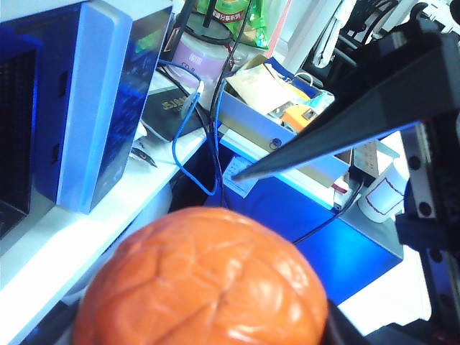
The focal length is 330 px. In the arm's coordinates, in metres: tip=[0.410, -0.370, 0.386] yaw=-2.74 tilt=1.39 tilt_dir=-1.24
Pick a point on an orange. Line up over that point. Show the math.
Orange: at (209, 281)
Going straight down, the gripper lands at: (204, 304)
Gap right in the picture: about -0.005 m
Gap up in the picture: about -0.005 m (measured parallel to the ground, though from here the point appears above the landing spot)
Picture right, in the arm's axes = (cos(yaw), sin(yaw)) = (cos(-2.74), sin(-2.74)) = (-0.920, -0.391)
Picture up, in the arm's axes = (-sin(yaw), cos(yaw)) = (0.391, -0.920)
Move = gap right * picture right + gap up * picture up = -0.005 * (-0.920, -0.391) + (-0.005) * (0.391, -0.920) = (0.003, 0.007) m
Goal = tip + move = (0.410, -0.370) + (0.003, 0.007) = (0.413, -0.363) m
Distance to move = sqrt(0.003^2 + 0.007^2) = 0.008 m
Already lined up (within 0.02 m)? 0.008 < 0.02, so yes
